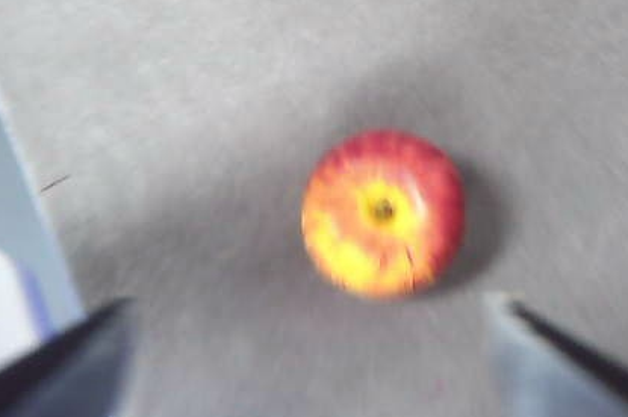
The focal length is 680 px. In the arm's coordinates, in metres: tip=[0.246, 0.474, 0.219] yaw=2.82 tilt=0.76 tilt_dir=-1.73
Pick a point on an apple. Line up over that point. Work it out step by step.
Apple: at (382, 216)
Where the gripper would land: (380, 398)
Offset right in the image ≈ 0.007 m
Offset up in the image ≈ 0.069 m
Image right, in the arm's axes = (cos(yaw), sin(yaw)) = (cos(2.82), sin(2.82)) = (-0.949, 0.316)
Image up, in the arm's axes = (-sin(yaw), cos(yaw)) = (-0.316, -0.949)
Move = offset right * image right + offset up * image up = 0.007 * (-0.949, 0.316) + 0.069 * (-0.316, -0.949) = (-0.028, -0.063) m
New position = tip + move = (0.246, 0.474) + (-0.028, -0.063) = (0.218, 0.411) m
Distance to move = sqrt((-0.028)^2 + (-0.063)^2) = 0.069 m
Lined up before the move (within 0.02 m)? 0.069 >= 0.02, so no
